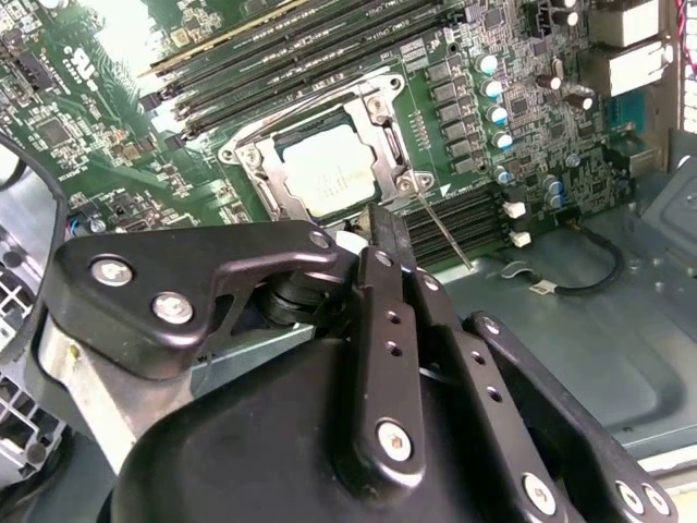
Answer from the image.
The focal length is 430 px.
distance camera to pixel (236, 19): 20 centimetres
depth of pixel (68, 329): 7 centimetres
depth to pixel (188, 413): 6 centimetres
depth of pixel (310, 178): 23 centimetres
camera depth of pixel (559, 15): 20 centimetres
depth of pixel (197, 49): 20 centimetres
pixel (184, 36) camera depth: 20 centimetres
